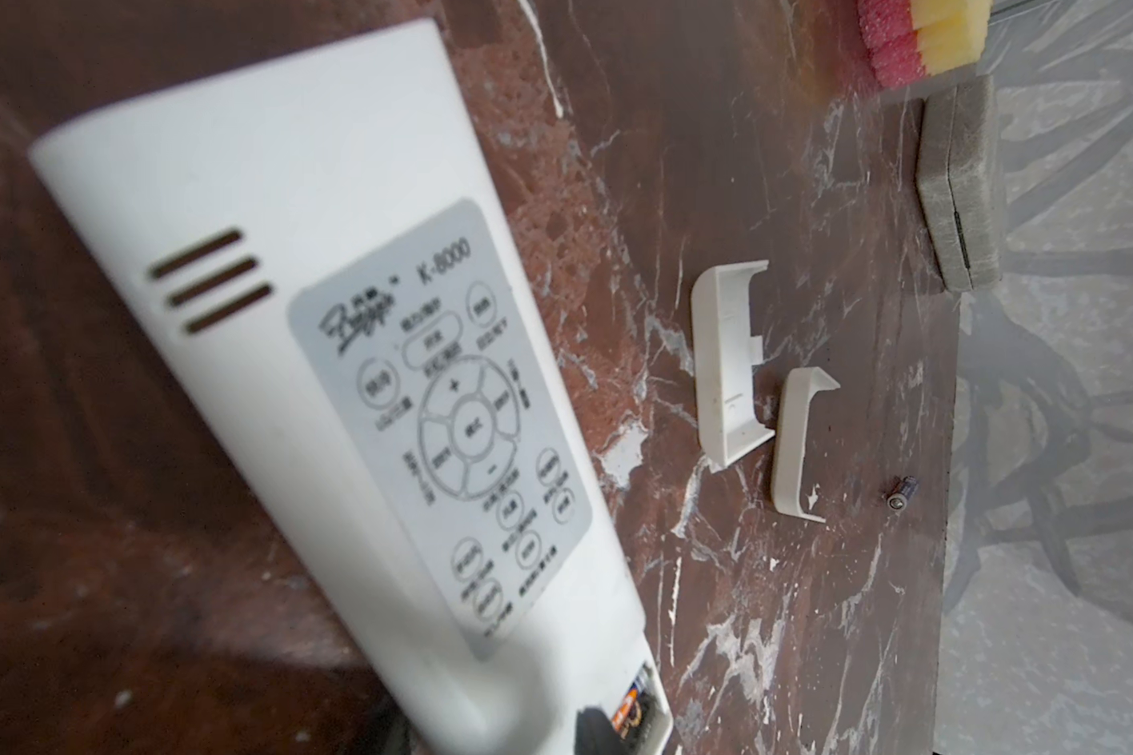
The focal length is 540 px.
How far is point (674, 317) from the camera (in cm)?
15.8
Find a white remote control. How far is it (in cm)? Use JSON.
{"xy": [308, 373], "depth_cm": 6.6}
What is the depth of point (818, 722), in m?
0.274
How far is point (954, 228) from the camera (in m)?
0.381
